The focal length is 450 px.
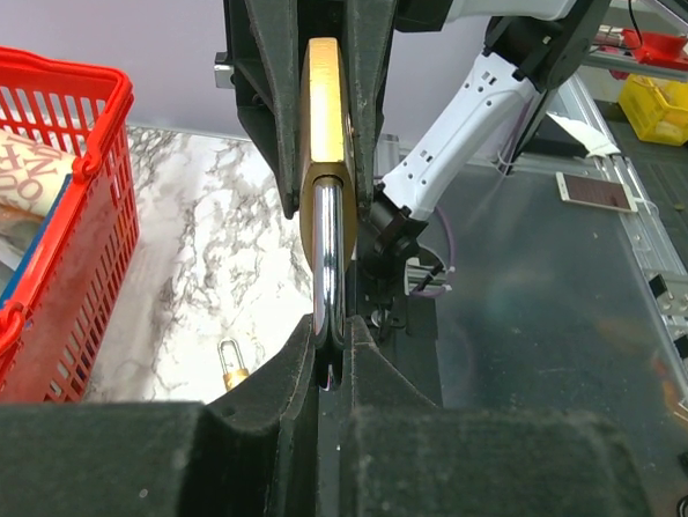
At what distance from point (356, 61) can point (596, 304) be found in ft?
2.245

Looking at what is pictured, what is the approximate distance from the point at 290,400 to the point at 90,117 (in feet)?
1.857

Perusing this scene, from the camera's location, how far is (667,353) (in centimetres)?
66.6

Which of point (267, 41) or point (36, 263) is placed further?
point (36, 263)

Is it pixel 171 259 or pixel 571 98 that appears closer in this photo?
pixel 171 259

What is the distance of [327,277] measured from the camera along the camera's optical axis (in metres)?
0.116

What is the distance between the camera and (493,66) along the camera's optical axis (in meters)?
0.477

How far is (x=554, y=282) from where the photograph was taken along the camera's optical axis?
0.715 meters

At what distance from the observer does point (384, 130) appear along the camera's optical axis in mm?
843

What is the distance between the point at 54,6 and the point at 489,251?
0.755 m

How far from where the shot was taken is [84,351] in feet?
1.595

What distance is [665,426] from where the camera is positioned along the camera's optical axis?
0.113 ft

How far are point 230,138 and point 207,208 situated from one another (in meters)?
0.169

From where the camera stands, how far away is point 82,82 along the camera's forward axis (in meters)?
0.478

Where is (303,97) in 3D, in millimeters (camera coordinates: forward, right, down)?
(148, -13, -52)

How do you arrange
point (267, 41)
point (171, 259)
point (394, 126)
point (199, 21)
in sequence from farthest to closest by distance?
point (394, 126) → point (199, 21) → point (171, 259) → point (267, 41)

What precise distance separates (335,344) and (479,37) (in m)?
0.729

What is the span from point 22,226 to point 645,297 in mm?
877

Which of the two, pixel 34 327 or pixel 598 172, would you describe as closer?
pixel 34 327

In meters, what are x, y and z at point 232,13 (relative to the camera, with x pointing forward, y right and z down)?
(0.180, -0.044, -0.096)

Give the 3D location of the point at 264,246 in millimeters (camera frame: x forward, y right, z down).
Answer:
(671, -117, -17)

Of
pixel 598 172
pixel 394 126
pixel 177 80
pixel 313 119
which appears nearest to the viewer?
pixel 313 119

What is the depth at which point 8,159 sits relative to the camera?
47.4 centimetres
